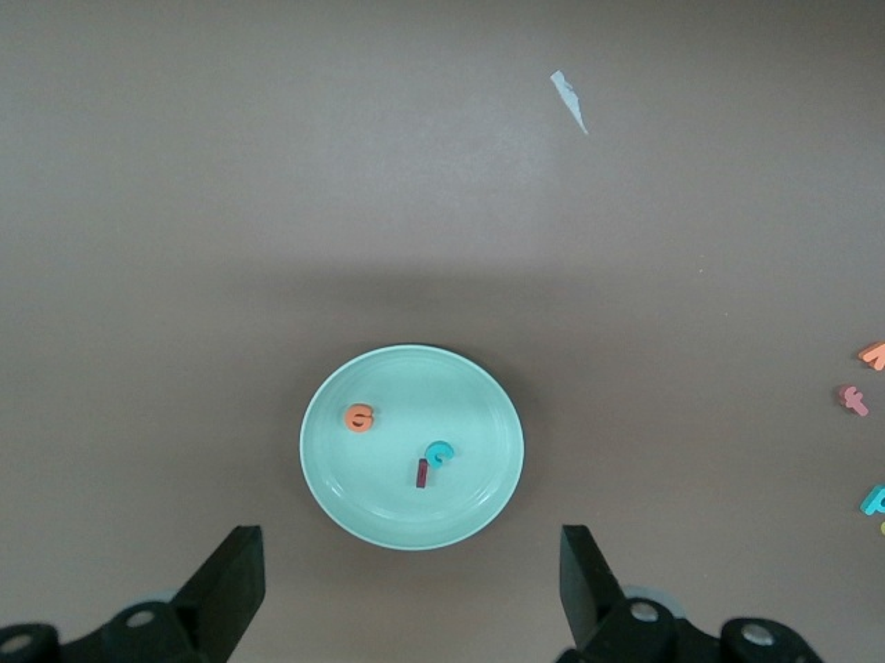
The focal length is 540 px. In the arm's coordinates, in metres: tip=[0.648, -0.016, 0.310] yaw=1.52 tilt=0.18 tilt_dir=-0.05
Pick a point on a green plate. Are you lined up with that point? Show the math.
Green plate: at (429, 394)
Spot straight below the gripper: (433, 313)
Error right in the picture ~ -0.006 m
Error up in the picture ~ -0.073 m
Picture right, in the arm's axes = (cos(yaw), sin(yaw)) = (cos(1.52), sin(1.52)) = (0.051, 0.999)
Picture up, in the arm's axes = (-sin(yaw), cos(yaw)) = (-0.999, 0.051)
Move = error right * picture right + error up * picture up = -0.006 * (0.051, 0.999) + (-0.073) * (-0.999, 0.051) = (0.073, -0.010) m
New position = tip + move = (0.648, -0.016) + (0.073, -0.010) = (0.721, -0.026) m
Distance to move = sqrt(0.073**2 + (-0.010)**2) = 0.074 m
Lined up (within 0.02 m)? 0.074 >= 0.02, so no
